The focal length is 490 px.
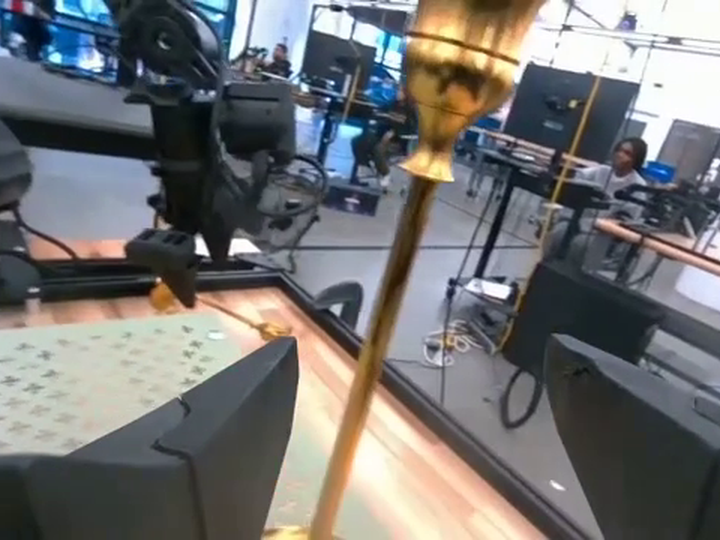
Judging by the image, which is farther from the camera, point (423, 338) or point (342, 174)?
point (342, 174)

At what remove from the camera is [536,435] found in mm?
1999

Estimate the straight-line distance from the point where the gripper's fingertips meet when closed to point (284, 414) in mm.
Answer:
34

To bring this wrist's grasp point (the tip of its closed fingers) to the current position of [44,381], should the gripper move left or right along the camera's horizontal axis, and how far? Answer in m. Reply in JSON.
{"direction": "left", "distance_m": 0.164}

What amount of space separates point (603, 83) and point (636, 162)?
0.796 metres

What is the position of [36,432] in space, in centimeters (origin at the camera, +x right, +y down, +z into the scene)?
(-13.4, 6.8, 20.6)

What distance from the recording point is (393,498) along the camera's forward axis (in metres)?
0.419

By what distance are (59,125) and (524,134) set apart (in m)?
2.455

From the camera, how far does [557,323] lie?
2.301m

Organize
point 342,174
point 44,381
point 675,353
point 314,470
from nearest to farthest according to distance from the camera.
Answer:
point 44,381
point 314,470
point 675,353
point 342,174

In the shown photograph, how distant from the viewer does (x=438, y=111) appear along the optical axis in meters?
0.095

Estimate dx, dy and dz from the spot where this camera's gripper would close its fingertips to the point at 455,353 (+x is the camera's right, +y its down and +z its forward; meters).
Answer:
(0.489, 0.420, 2.430)

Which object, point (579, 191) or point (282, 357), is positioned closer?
point (282, 357)

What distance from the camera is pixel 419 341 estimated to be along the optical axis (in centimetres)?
256.8

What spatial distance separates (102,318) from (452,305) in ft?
8.903

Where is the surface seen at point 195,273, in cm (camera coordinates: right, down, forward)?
(-15.0, 0.4, 45.1)

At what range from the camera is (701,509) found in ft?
0.196

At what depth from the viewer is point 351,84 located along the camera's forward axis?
15.561 ft

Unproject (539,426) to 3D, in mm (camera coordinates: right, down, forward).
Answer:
(776, 678, 2059)

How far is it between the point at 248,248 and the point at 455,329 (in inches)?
84.21

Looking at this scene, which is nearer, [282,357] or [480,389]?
[282,357]

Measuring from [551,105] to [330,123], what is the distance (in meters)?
2.783

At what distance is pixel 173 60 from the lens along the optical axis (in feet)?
1.388

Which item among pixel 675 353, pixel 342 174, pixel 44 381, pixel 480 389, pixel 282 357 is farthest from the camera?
pixel 342 174

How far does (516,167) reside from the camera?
2.775 metres

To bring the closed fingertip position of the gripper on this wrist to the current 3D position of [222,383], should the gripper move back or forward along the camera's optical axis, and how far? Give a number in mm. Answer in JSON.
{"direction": "back", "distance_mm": 28}

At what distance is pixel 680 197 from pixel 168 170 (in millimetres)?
2934
